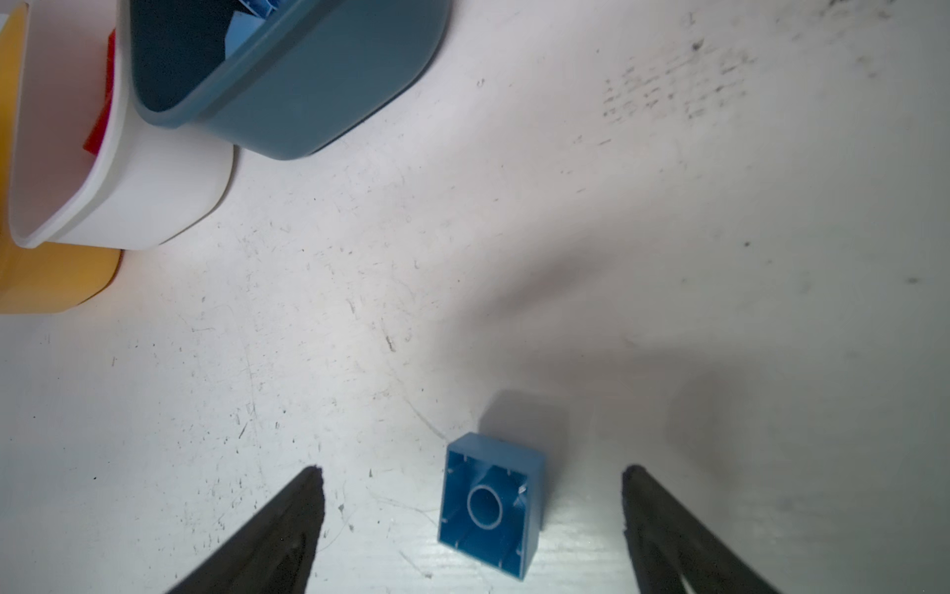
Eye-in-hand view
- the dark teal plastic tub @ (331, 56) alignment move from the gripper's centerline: 5.5 centimetres to the left, 10.6 centimetres up
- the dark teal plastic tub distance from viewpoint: 13.3 centimetres
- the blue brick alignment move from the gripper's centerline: 0.7 centimetres to the right, 1.7 centimetres down
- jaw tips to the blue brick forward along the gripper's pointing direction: 0.9 centimetres
